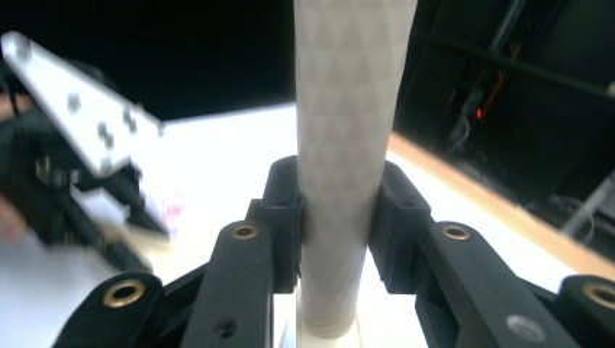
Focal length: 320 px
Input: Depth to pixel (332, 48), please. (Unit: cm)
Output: approx. 6.1 centimetres
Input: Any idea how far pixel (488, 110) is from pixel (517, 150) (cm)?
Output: approx. 27.8 centimetres
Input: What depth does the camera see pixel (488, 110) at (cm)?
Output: approx. 176.2 centimetres
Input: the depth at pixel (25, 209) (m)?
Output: approx. 0.190 metres
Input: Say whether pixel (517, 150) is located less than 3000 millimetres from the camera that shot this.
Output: yes
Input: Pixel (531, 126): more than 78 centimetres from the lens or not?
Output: yes
